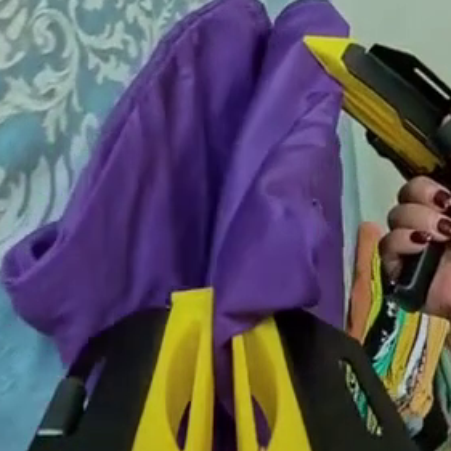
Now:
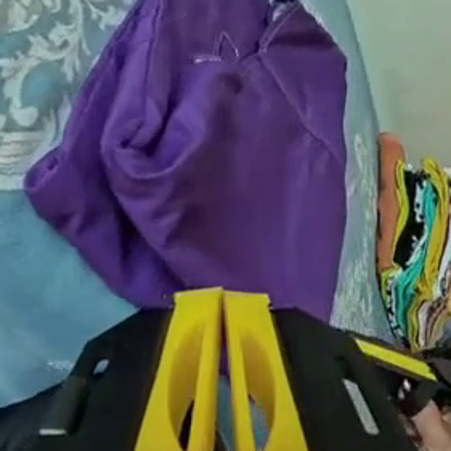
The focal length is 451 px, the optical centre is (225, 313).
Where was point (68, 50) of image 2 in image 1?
[54, 102]
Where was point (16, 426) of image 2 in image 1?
out of view
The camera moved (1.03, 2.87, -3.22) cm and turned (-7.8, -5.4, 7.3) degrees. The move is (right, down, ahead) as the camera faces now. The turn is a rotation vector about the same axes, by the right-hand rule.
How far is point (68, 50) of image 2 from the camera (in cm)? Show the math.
Same point in image 1: (54, 102)
Lens distortion: too large to triangulate
Estimated depth: about 18.9 cm
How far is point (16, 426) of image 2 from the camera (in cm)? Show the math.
Same point in image 1: out of view, so can't triangulate
Estimated depth: about 27.7 cm
